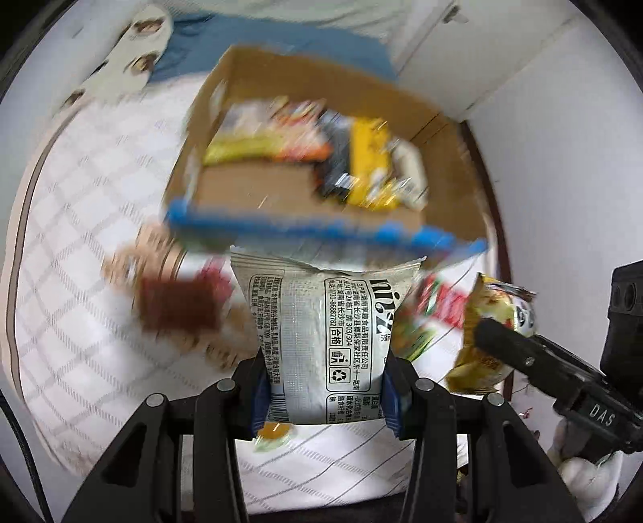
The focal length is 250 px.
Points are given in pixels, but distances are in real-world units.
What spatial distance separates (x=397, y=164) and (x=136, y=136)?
0.410 metres

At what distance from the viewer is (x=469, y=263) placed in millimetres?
413

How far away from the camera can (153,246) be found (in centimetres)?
23.8

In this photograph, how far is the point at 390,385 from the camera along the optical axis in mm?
81

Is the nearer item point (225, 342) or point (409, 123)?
point (225, 342)

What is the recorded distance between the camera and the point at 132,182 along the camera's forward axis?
0.231 m

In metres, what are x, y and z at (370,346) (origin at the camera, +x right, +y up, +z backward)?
(0.018, -0.028, -0.091)

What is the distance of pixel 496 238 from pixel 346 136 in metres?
1.874

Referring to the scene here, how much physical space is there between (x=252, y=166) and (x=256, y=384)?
0.973 ft

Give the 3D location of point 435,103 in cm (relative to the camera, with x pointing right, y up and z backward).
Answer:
(98.3, 148.8, -161.4)

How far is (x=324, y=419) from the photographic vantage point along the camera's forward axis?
0.294 ft

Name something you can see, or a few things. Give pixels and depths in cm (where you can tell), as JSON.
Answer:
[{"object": "open cardboard box", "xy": [449, 177], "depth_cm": 32.1}, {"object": "dark red packet", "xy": [176, 302], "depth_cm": 24.6}, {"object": "grey-white snack packet", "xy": [321, 334], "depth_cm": 9.0}, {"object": "small yellow jelly cup", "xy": [273, 433], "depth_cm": 26.6}, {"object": "panda bag", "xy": [477, 311]}, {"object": "white checked tablecloth", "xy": [88, 281]}]

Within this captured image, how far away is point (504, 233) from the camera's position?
157.5cm

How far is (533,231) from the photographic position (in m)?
1.303

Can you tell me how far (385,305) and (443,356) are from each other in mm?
332

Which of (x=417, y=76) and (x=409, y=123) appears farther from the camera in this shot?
(x=417, y=76)

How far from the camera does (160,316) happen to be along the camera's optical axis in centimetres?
23.8

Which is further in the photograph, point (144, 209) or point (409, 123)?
point (409, 123)
